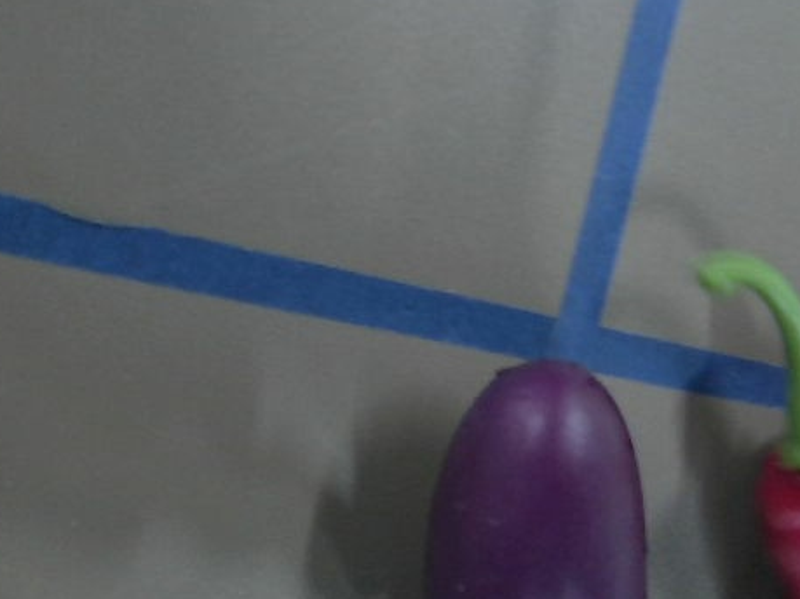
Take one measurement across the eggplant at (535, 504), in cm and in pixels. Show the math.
Physical size ≈ 3.6 cm
Edge pixels: (433, 504), (642, 504)
Size in the image = 642 − 433 = 209 px
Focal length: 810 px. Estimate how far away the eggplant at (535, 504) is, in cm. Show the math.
Distance = focal length × physical size ÷ size in the image = 810 × 3.6 ÷ 209 = 14.0 cm
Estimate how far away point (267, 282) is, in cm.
15.2
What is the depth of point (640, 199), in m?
0.173
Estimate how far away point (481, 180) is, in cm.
16.2
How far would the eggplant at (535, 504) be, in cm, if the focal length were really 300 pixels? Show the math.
Distance = focal length × physical size ÷ size in the image = 300 × 3.6 ÷ 209 = 5.2 cm
